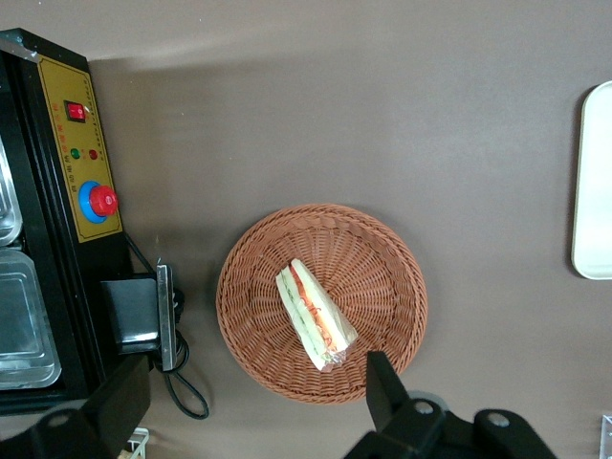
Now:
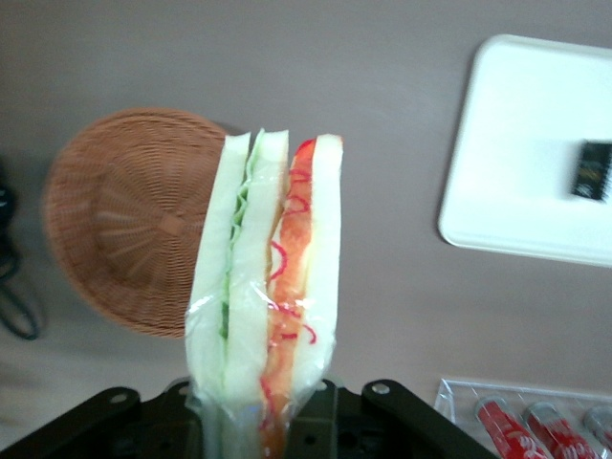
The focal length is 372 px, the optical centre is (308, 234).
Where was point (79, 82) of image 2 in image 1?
[229, 192]
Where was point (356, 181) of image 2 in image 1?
[482, 234]
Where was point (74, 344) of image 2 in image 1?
[238, 419]
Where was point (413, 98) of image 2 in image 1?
[526, 151]
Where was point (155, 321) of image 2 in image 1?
[317, 391]
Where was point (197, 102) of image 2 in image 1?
[330, 190]
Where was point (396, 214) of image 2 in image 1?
[526, 258]
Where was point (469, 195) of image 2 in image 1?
[597, 229]
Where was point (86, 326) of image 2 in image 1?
[247, 401]
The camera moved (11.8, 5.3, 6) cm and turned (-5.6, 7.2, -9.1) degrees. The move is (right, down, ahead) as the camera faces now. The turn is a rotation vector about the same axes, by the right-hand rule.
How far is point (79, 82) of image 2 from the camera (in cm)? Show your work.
Match in image 1: (229, 192)
Lens distortion: small
With the camera's turn undone = (229, 192) rotated by (5.6, -7.2, 9.1) degrees = (188, 136)
Parallax in x = 188 − 79 = 109 px
Pixels from centre = 188 − 308 = -120 px
Depth = (focal length × move right − pixels from centre × move ahead) / parallax = (372 × 11.8 − (-120) × 6) / 109 = (4389.6 − (-720)) / 109 = 5109.6 / 109 = 46.9 cm
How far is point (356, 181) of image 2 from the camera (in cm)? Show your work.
Match in image 1: (482, 234)
Lens distortion: small
With the camera's turn undone = (482, 234) rotated by (5.6, -7.2, 9.1) degrees = (429, 221)
Parallax in x = 429 − 356 = 73 px
Pixels from centre = 429 − 308 = 121 px
Depth = (focal length × move right − pixels from centre × move ahead) / parallax = (372 × 11.8 − 121 × 6) / 73 = (4389.6 − 726) / 73 = 3663.6 / 73 = 50.2 cm
